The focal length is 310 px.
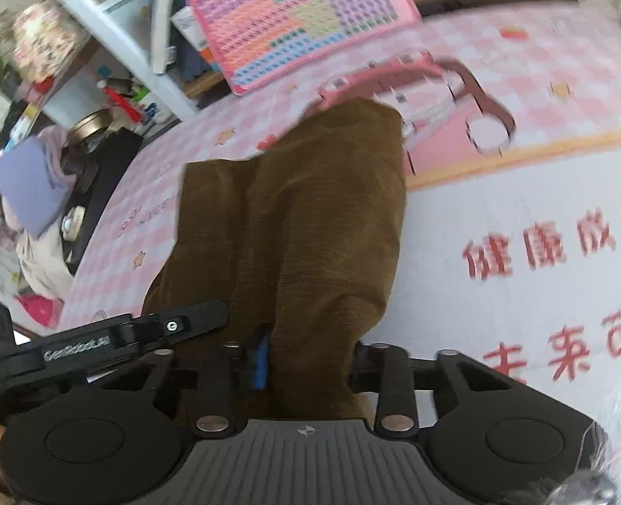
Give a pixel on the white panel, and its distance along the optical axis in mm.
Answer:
(127, 43), 403 mm

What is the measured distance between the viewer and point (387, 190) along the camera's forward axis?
14.6cm

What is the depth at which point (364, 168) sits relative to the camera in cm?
15.1

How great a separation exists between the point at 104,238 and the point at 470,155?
552 millimetres

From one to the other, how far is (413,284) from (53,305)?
2.782m

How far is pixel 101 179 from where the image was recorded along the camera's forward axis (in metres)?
0.559

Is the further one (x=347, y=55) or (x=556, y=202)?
(x=347, y=55)

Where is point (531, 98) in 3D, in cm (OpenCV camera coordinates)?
(19.0, -13.2, 19.6)

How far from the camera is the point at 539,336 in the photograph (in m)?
0.125

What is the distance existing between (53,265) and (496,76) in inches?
31.93

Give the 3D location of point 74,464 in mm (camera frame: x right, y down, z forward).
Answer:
(-43, 38, 35)

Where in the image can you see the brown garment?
[305, 229]

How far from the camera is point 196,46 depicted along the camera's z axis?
0.445 meters

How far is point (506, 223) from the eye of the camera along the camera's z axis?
0.165m

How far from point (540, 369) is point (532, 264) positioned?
59mm

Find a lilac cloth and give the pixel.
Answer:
(29,182)

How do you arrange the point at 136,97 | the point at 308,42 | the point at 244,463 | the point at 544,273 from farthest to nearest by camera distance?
1. the point at 136,97
2. the point at 308,42
3. the point at 544,273
4. the point at 244,463

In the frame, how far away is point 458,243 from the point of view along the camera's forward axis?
0.175 m

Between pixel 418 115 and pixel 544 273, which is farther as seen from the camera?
pixel 418 115

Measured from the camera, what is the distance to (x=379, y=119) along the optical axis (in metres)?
0.187
